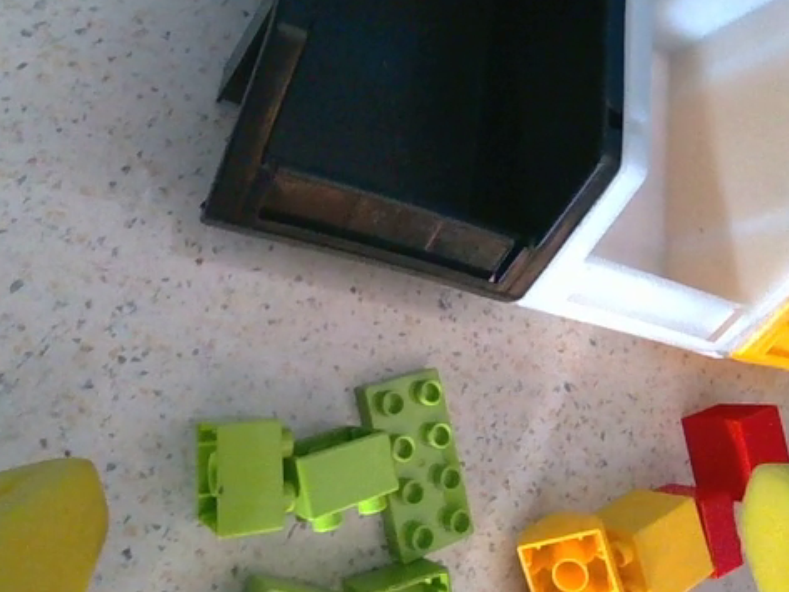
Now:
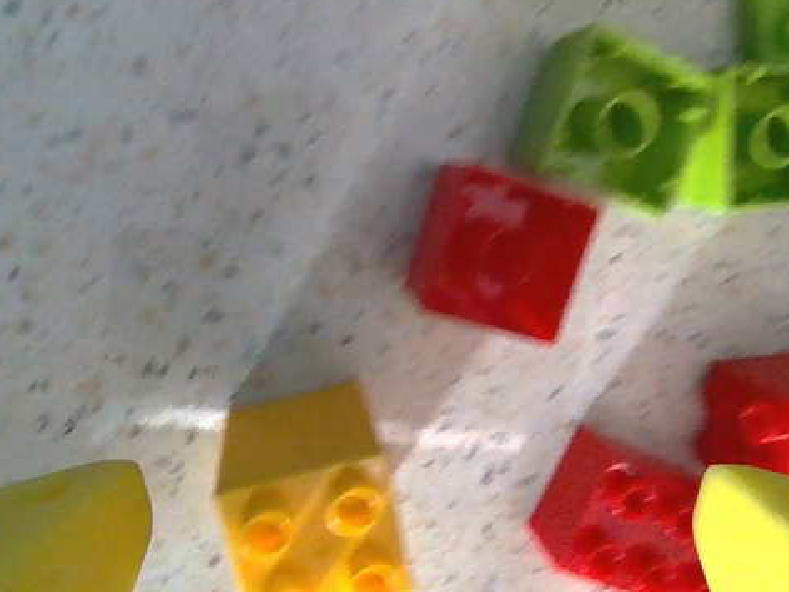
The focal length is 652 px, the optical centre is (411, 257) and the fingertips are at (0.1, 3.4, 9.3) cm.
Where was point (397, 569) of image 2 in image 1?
out of view
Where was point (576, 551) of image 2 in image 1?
out of view
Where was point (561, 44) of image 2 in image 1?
[254, 581]
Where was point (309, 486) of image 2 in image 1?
out of view
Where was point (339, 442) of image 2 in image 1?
out of view
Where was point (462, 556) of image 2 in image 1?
out of view
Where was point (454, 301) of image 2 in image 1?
out of view
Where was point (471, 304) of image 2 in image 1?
out of view
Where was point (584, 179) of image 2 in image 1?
out of view
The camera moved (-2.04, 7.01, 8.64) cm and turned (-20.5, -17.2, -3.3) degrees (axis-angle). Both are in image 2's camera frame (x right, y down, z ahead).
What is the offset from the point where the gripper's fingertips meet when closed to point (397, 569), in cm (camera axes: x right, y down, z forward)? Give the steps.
Same point in image 1: out of view, so can't triangulate
Depth by eye ≈ 12.1 cm
Right of the camera = (x − centre x) × depth ÷ focal length = (397 − 411) × 12.1 ÷ 652 = -0.3 cm
Down from the camera = (y − centre y) × depth ÷ focal length = (569 − 257) × 12.1 ÷ 652 = 5.8 cm
From the fingertips = (right, down, depth) − fingertips = (-0.3, 5.8, 12.1) − (0.1, 3.4, 9.3) = (-0.4, 2.4, 2.8) cm
Is that point where the fingertips would close? no
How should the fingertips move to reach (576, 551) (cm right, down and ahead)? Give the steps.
Same point in image 1: out of view, so can't triangulate
Depth by eye ≈ 15.4 cm
Right of the camera = (x − centre x) × depth ÷ focal length = (576 − 411) × 15.4 ÷ 652 = 3.9 cm
Down from the camera = (y − centre y) × depth ÷ focal length = (551 − 257) × 15.4 ÷ 652 = 6.9 cm
From the fingertips = (right, down, depth) − fingertips = (3.9, 6.9, 15.4) − (0.1, 3.4, 9.3) = (3.8, 3.5, 6.1) cm
Is that point where the fingertips would close? no
